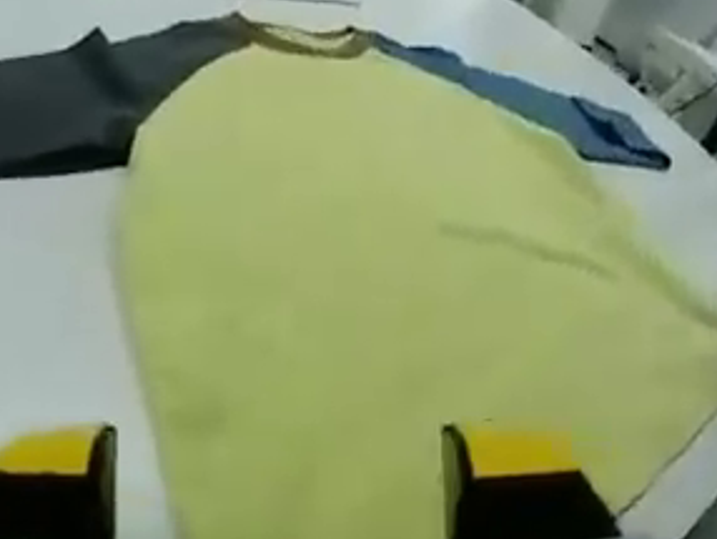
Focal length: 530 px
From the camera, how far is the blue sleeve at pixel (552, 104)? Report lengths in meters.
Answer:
~0.498 m
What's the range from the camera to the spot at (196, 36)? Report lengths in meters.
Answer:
~0.360 m
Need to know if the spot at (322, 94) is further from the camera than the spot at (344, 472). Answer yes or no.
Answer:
yes
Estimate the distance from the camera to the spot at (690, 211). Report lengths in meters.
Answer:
~0.438 m
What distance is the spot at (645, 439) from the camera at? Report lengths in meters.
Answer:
~0.224 m
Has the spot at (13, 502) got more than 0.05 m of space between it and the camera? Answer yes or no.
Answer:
yes
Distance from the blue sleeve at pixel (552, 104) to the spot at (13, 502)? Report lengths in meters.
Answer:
~0.541 m
